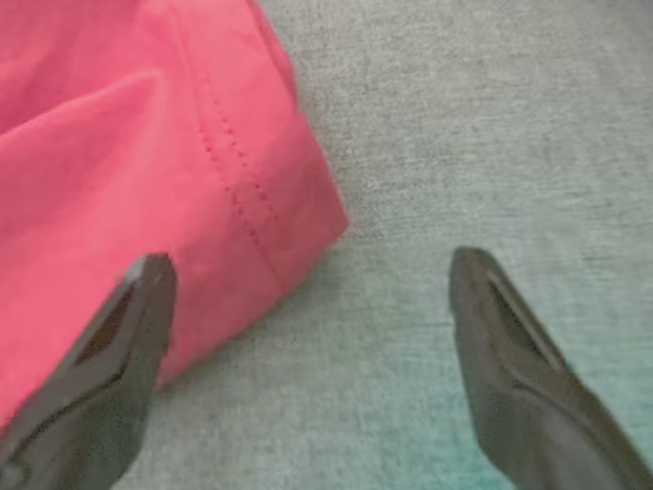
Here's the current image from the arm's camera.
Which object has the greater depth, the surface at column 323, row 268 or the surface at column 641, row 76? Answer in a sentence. Of the surface at column 323, row 268 and the surface at column 641, row 76, the one with the larger depth is the surface at column 641, row 76.
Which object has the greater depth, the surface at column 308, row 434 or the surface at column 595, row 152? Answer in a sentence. Of the surface at column 308, row 434 and the surface at column 595, row 152, the one with the larger depth is the surface at column 595, row 152.
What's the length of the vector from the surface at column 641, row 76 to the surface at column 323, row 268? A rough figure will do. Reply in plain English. Straight-line distance, the surface at column 641, row 76 to the surface at column 323, row 268: 4 in.
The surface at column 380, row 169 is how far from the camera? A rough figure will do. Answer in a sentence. The depth of the surface at column 380, row 169 is 6 in.
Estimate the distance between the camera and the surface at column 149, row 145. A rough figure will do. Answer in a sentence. The depth of the surface at column 149, row 145 is 5 in.
